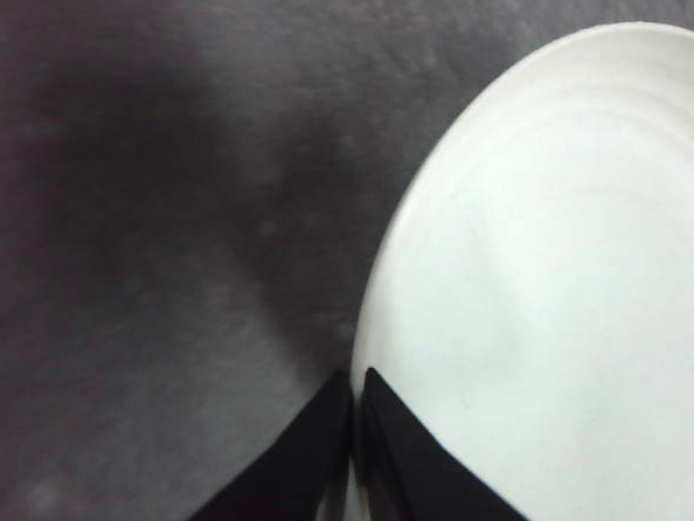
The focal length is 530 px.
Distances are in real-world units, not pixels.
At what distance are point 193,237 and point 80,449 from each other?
0.090 m

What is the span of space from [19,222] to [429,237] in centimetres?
16.0

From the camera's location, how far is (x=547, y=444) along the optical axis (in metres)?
0.160

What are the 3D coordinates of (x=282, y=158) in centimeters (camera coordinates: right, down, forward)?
(-3.0, -4.7, 24.5)

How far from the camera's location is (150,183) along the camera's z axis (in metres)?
0.224

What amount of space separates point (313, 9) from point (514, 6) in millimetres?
125

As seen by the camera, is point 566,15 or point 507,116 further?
point 566,15

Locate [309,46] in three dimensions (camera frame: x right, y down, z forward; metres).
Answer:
(-0.019, -0.105, 0.260)

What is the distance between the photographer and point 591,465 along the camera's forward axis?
0.545 ft

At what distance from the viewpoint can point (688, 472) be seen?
0.595 ft

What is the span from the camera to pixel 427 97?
277 millimetres

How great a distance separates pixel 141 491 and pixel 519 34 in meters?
0.298

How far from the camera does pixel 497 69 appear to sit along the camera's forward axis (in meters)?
0.296

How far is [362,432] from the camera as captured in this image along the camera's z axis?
0.107 metres

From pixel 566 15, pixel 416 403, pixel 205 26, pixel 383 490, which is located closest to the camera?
pixel 383 490

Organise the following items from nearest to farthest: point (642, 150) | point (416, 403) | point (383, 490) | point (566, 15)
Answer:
point (383, 490)
point (416, 403)
point (642, 150)
point (566, 15)

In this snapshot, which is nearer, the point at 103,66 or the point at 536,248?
the point at 536,248

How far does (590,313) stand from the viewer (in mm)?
167

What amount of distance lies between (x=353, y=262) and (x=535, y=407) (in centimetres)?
11.3

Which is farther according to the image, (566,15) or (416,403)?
(566,15)

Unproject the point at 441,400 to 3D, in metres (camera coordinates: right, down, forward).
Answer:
(0.026, 0.038, 0.144)

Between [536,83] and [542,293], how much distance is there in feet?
0.200

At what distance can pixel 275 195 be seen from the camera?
24.1cm
